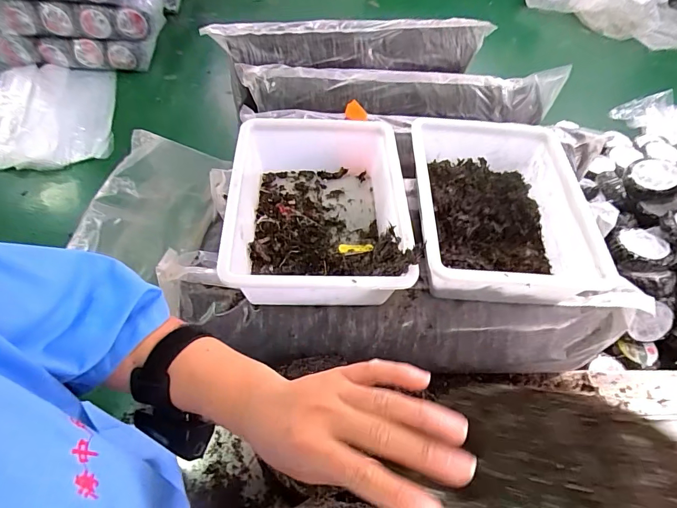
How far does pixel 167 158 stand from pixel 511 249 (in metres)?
0.97

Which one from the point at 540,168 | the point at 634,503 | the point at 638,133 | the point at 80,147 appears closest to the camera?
the point at 634,503

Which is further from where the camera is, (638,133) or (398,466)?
(638,133)

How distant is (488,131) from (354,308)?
433 millimetres

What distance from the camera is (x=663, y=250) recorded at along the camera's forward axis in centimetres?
138.9

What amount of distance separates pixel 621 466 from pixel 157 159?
1255mm

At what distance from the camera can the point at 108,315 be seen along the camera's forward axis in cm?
32.8

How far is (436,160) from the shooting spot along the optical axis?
2.701 ft

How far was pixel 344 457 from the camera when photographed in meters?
0.24

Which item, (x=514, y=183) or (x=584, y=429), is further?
(x=514, y=183)

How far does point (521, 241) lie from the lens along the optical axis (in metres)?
0.74

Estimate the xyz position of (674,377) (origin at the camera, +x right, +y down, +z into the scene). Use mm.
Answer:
(662, 244, 807)

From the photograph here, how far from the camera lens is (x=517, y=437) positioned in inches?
9.36

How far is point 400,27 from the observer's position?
117.2 centimetres

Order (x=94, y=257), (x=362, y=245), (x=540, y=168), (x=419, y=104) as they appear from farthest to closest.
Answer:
(x=419, y=104), (x=540, y=168), (x=362, y=245), (x=94, y=257)

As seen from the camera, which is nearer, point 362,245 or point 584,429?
point 584,429

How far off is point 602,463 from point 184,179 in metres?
1.23

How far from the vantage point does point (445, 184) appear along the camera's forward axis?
77.9cm

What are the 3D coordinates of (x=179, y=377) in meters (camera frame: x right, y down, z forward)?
(-0.124, 0.096, 0.320)

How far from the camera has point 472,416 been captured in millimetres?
250

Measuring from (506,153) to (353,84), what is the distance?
0.42 meters

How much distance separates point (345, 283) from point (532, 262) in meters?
0.38

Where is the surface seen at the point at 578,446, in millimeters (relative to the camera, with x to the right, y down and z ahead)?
(133, 106, 227)
